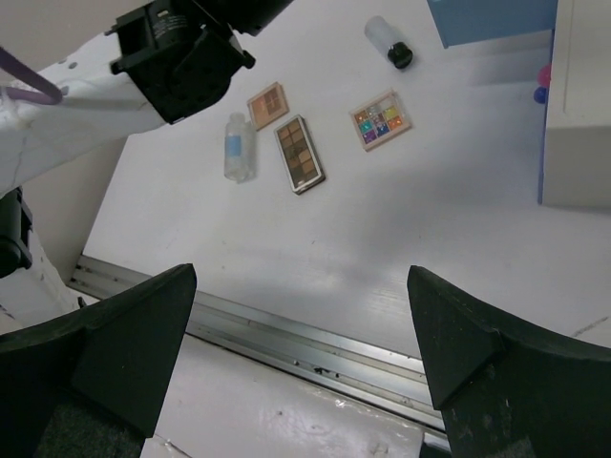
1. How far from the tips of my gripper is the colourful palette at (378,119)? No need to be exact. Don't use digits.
forty-three centimetres
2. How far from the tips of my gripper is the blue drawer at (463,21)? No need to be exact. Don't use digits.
thirty-six centimetres
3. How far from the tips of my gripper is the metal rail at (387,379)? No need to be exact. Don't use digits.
thirty-three centimetres
